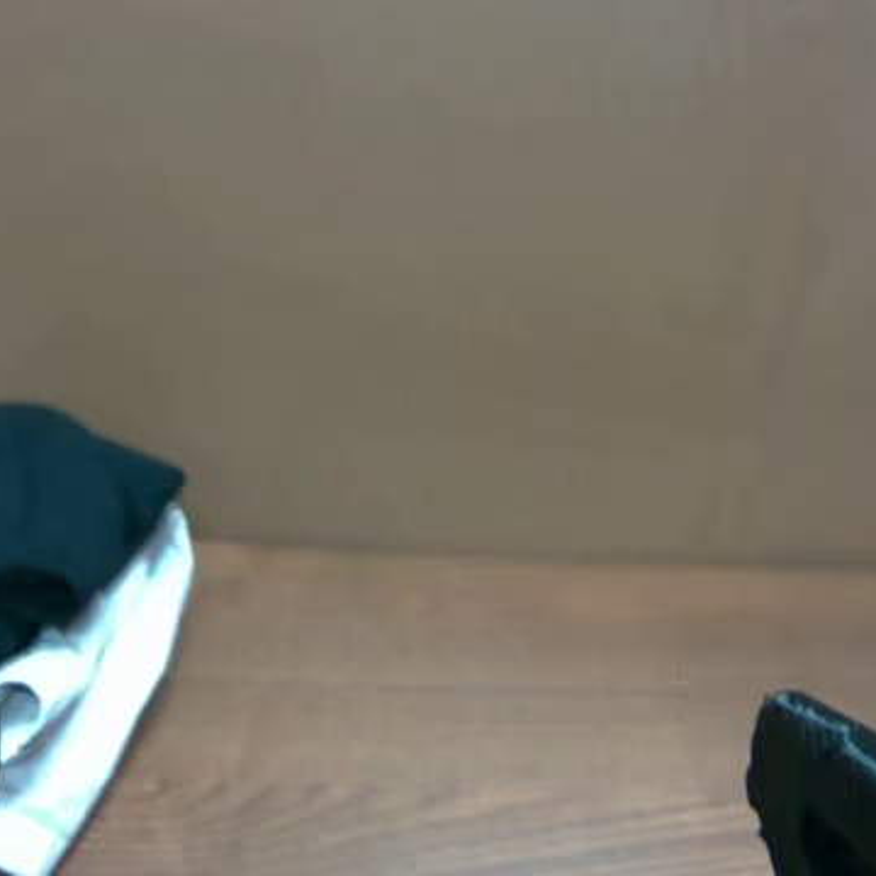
Give the lateral move that would center the gripper on the black garment seen at [6, 514]. I need it in centimetres. No need to be exact. Around 21 centimetres to the left.
Approach-axis distance from fingertips to the black garment seen at [6, 514], please. I need it in centimetres. No need to be exact. Around 31 centimetres to go.
